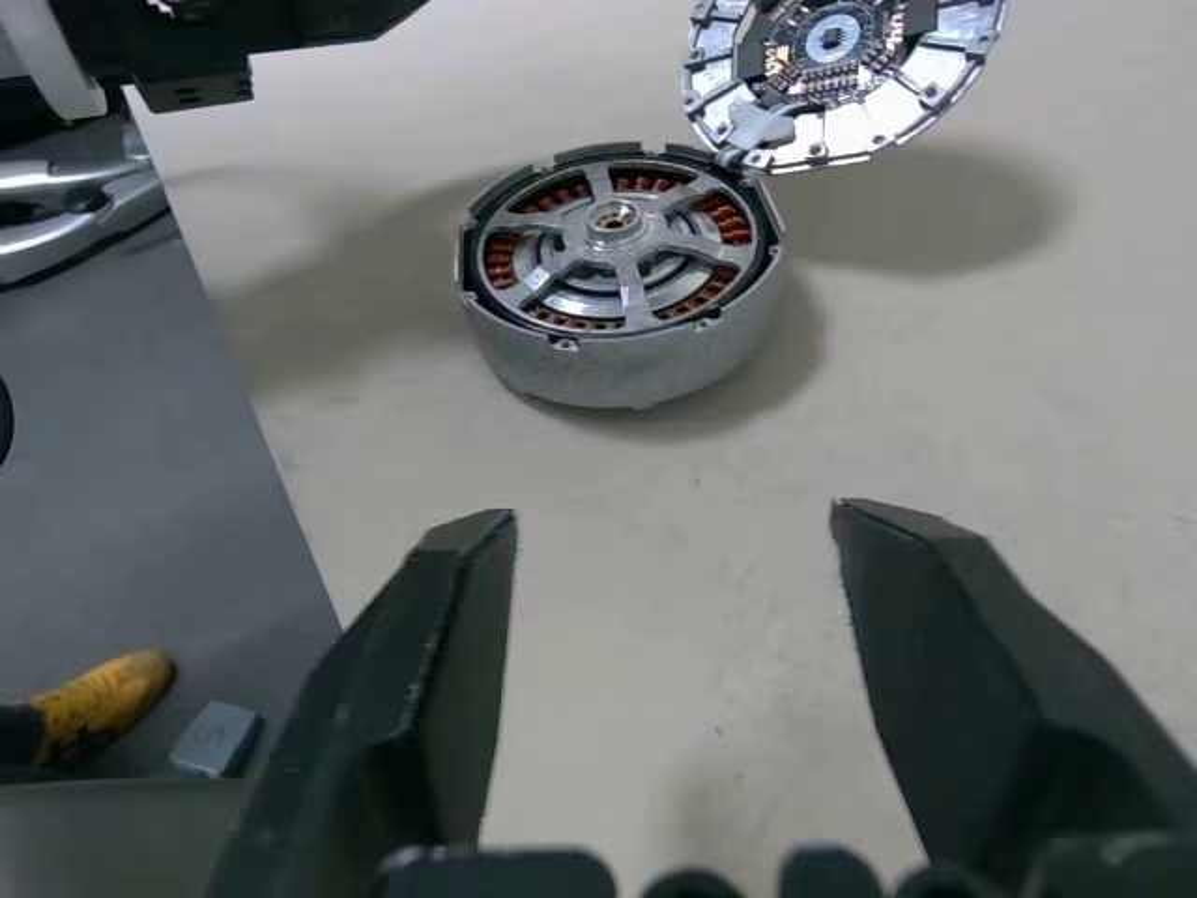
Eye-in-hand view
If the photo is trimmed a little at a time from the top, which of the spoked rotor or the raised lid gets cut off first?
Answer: The raised lid
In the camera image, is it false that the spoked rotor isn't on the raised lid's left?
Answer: Yes
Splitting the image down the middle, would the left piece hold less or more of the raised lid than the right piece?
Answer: Less
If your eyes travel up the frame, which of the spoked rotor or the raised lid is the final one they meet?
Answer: The raised lid
